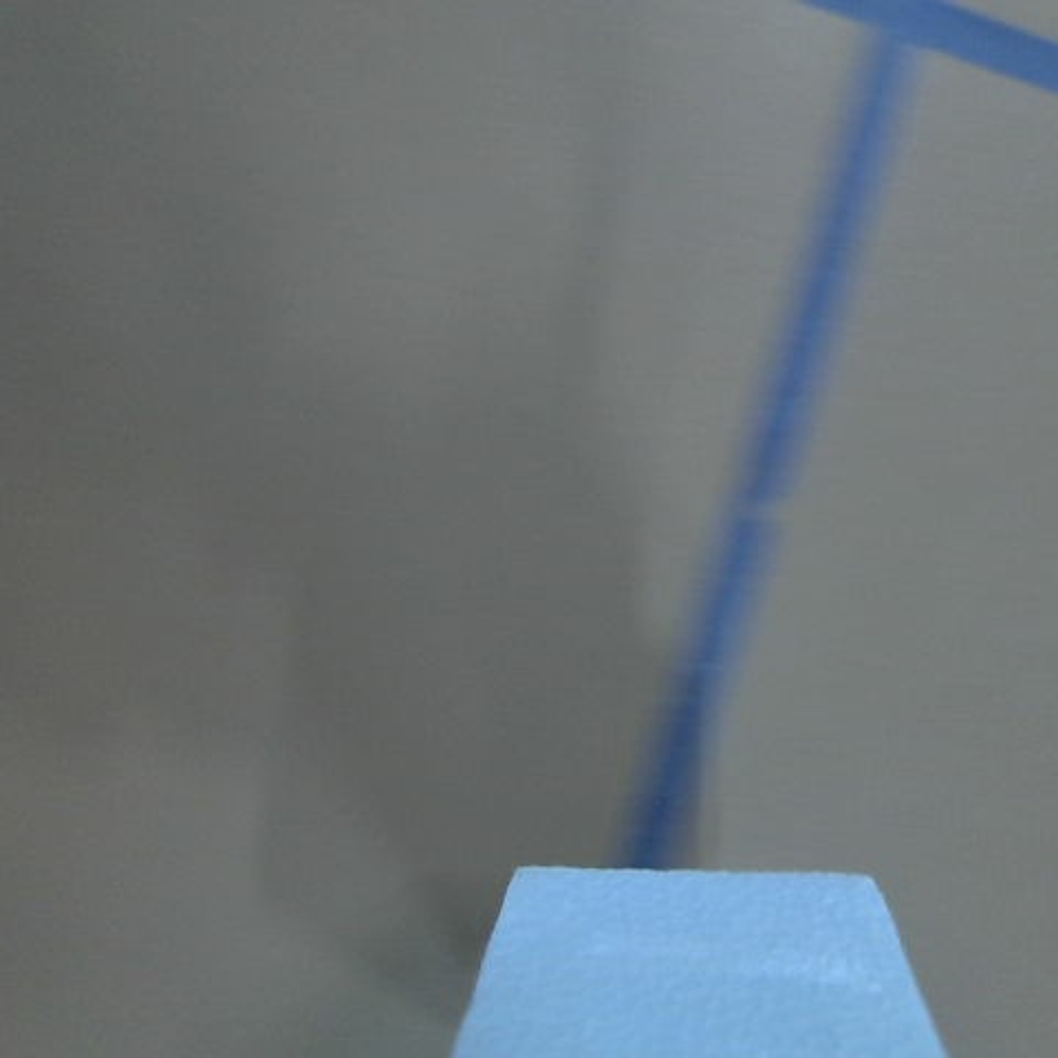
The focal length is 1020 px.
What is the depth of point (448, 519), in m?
0.202
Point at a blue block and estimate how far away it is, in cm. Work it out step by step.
Location: (609, 964)
Endpoints: (486, 963), (904, 963)
Size in pixels = 904 - 486 = 418 px
Real size ≈ 5.3 cm
Distance from the camera = focal length × real size / size in pixels = 1020 × 5.3 / 418 = 12.9 cm
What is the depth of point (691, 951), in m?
0.131
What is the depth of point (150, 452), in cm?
18.9
